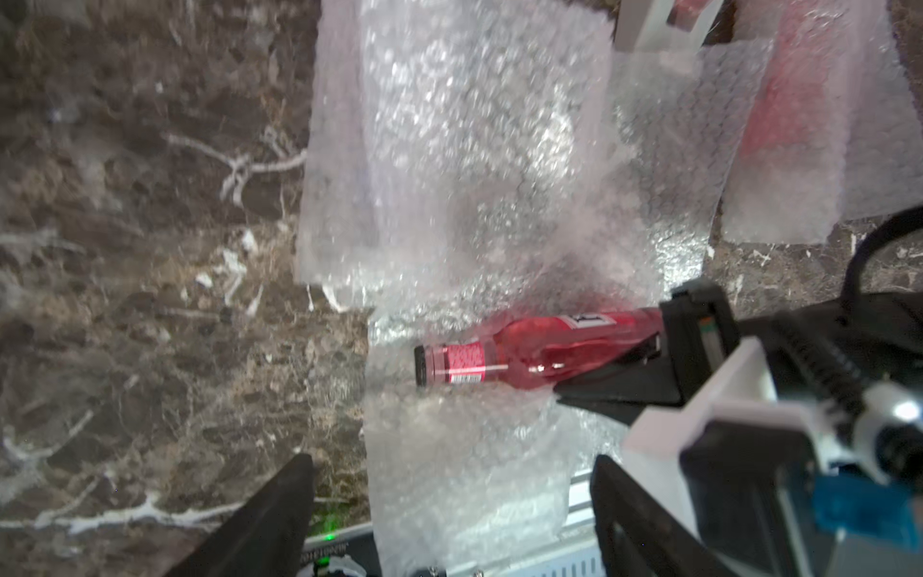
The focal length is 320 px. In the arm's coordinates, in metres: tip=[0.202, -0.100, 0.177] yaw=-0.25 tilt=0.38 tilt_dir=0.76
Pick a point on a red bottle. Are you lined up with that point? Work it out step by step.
Red bottle: at (543, 349)
Where the gripper would land: (406, 322)
Gap right in the picture ≈ 0.095 m
Gap up in the picture ≈ -0.013 m
Picture right, in the arm's axes = (cos(yaw), sin(yaw)) = (cos(-0.25), sin(-0.25)) = (0.969, -0.247)
Picture up, in the arm's axes = (-sin(yaw), cos(yaw)) = (0.247, 0.969)
Move = gap right * picture right + gap up * picture up = 0.095 * (0.969, -0.247) + (-0.013) * (0.247, 0.969) = (0.089, -0.036) m
Goal = tip + move = (0.202, -0.100) + (0.089, -0.036) = (0.291, -0.136) m
Distance to move = sqrt(0.089^2 + (-0.036)^2) = 0.096 m
Lined up (within 0.02 m)? 0.096 >= 0.02, so no
